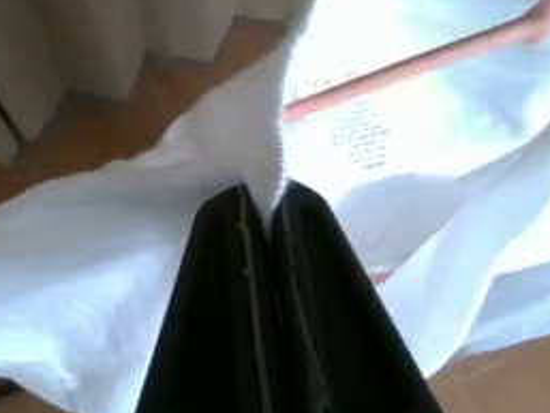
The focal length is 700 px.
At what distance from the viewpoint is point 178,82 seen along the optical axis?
4.809 ft

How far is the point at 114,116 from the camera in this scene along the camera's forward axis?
143.1cm

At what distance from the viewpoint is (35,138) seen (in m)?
1.365

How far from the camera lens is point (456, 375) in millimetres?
1327

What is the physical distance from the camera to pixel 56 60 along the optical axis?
126.5cm

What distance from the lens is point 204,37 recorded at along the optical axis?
133.7 centimetres

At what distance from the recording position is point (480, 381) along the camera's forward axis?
52.56 inches
